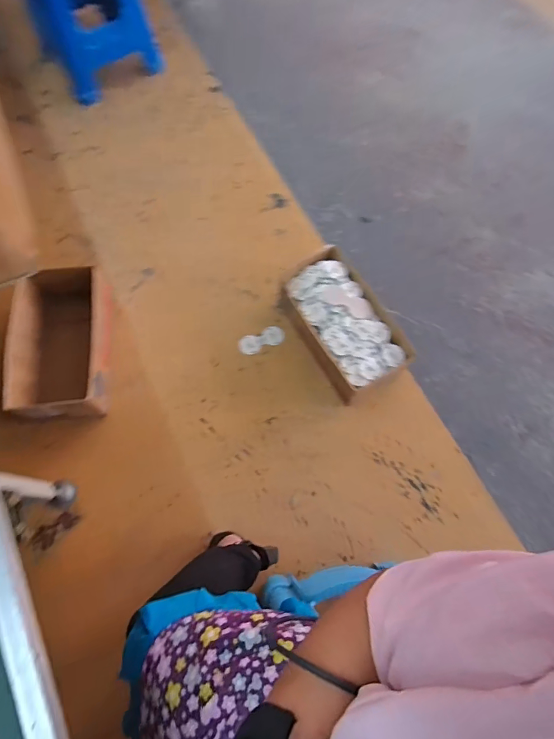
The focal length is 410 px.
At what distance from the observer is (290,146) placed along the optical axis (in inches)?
73.77

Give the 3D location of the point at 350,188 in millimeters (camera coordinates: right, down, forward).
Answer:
(314, -772, 1739)

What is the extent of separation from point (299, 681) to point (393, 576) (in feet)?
0.296

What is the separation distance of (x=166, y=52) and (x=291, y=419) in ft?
5.149

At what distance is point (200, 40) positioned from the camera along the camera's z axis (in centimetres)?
186.0

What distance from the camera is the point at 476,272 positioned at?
143.9 cm

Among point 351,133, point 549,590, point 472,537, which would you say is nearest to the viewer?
point 549,590

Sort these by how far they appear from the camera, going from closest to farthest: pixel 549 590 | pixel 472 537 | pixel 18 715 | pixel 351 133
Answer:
pixel 549 590 → pixel 18 715 → pixel 472 537 → pixel 351 133

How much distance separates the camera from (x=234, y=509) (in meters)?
1.116

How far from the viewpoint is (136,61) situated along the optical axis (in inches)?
62.39

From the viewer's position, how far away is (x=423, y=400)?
46.28 inches

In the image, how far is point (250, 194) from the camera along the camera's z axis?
1455mm

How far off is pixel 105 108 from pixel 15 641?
180.3 cm

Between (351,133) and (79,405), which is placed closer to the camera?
(79,405)

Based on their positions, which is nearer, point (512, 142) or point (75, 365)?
point (75, 365)

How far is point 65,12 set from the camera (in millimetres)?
1414

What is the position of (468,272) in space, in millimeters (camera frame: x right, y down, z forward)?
(678, -342, 1446)

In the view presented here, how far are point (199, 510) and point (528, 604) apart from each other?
3.395 ft

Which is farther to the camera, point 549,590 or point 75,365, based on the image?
point 75,365

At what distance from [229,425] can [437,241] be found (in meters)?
1.023

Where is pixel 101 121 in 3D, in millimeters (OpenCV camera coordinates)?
(-668, -942, 1552)

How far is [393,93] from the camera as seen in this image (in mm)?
1676

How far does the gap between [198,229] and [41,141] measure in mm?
658
